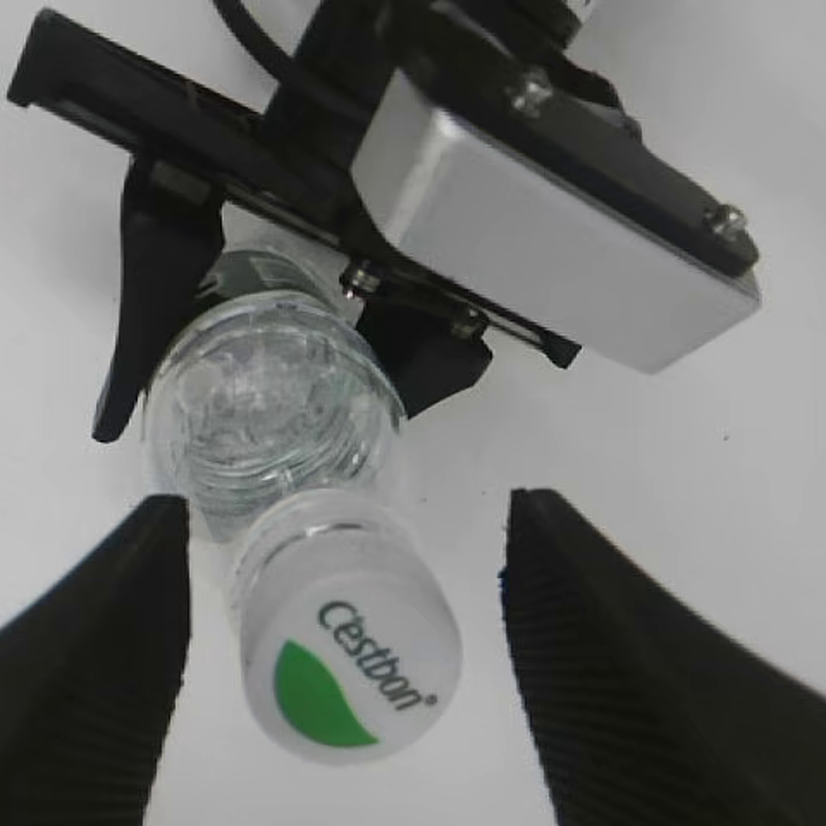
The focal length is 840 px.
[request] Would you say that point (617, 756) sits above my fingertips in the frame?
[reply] no
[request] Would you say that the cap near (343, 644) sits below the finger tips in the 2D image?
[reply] yes
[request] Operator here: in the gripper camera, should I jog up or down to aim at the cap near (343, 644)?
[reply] down
